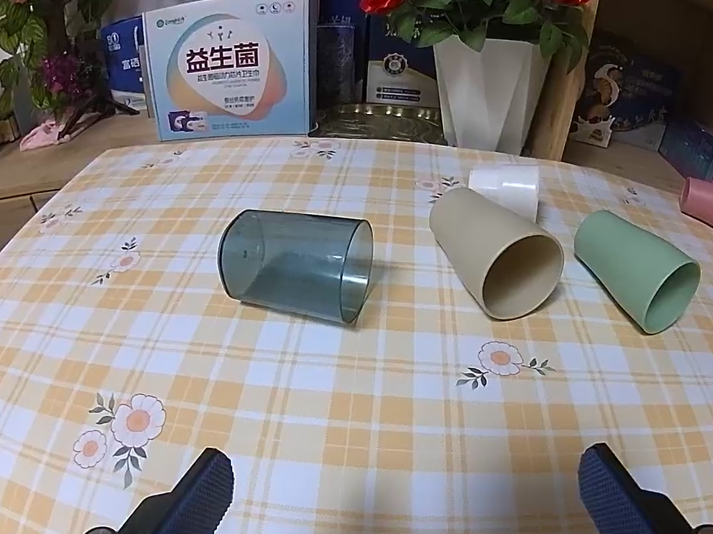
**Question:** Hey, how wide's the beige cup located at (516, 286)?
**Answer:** 65 millimeters.

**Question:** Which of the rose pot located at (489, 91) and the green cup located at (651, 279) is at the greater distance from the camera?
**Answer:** The rose pot.

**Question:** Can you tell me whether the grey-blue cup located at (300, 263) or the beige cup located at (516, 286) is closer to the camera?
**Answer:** The grey-blue cup.

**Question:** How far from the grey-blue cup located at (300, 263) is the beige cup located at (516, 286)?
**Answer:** 168 millimeters.

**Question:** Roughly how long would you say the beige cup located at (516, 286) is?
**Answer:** 117 millimeters.

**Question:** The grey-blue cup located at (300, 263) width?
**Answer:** 65 millimeters.

